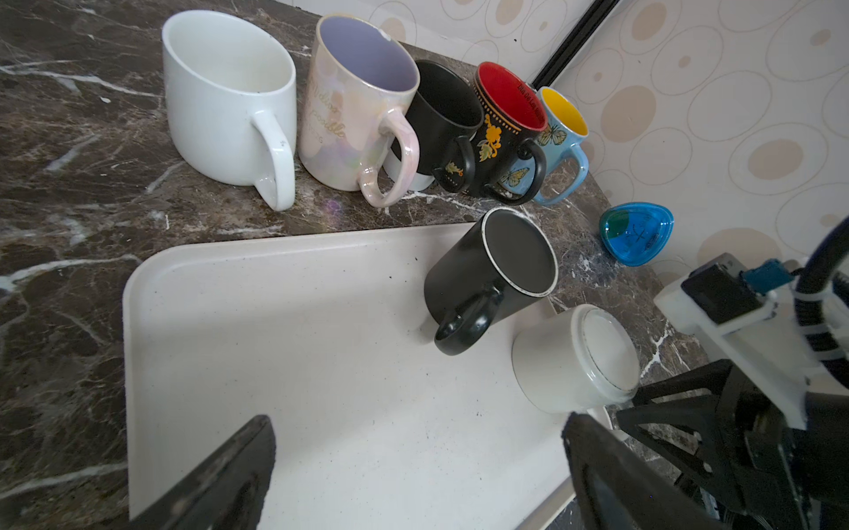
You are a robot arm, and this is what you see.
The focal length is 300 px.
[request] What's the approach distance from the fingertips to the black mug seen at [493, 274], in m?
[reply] approximately 0.134 m
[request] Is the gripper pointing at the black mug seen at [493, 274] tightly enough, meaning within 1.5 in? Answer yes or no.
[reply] no
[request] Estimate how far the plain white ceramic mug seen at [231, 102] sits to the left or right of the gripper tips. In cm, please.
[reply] left 12.5 cm
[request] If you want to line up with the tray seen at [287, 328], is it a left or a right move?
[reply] left
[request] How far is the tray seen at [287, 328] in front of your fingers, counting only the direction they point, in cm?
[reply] approximately 12.2 cm
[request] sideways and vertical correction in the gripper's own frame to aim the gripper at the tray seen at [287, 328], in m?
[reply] left 0.099 m, then down 0.053 m
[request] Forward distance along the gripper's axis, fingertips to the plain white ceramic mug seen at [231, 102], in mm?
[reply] approximately 166 mm
